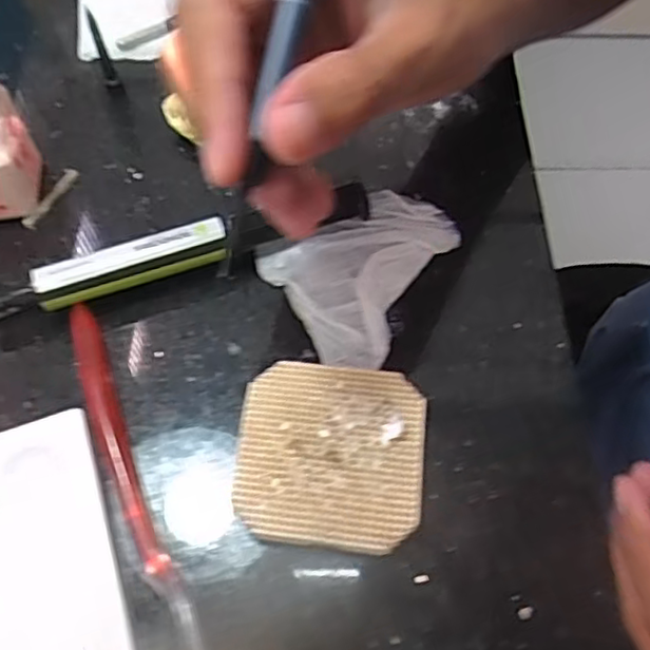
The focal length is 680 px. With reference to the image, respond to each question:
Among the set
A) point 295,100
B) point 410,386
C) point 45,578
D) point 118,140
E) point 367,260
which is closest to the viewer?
point 295,100

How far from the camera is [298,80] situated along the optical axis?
0.174 metres

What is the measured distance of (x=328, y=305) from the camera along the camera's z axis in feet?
0.938

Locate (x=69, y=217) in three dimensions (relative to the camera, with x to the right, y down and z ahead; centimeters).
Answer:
(-11.7, -4.9, 31.3)

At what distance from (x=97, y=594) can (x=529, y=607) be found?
143 millimetres

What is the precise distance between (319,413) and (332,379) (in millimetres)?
15

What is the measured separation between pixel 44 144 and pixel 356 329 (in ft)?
0.605

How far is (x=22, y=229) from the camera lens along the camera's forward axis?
1.015 ft

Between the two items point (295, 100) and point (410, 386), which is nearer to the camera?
point (295, 100)

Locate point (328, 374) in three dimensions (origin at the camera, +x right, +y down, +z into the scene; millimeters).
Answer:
(1, 19, 262)

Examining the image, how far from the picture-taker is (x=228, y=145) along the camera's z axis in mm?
170

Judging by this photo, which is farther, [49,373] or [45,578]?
[49,373]

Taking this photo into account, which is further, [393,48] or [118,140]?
[118,140]

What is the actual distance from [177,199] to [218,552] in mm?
161

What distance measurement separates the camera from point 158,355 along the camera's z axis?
0.278 metres

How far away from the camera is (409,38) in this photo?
0.602 ft

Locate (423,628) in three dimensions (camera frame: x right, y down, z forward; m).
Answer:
(0.033, 0.101, 0.227)

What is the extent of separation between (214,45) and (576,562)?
20.2 cm

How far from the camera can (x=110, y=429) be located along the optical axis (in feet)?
0.856

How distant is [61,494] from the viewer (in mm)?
240

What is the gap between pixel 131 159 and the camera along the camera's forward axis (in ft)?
1.083

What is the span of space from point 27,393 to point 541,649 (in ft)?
0.689

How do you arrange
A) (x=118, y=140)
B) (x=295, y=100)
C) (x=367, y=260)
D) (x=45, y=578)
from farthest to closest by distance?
(x=118, y=140) > (x=367, y=260) > (x=45, y=578) > (x=295, y=100)
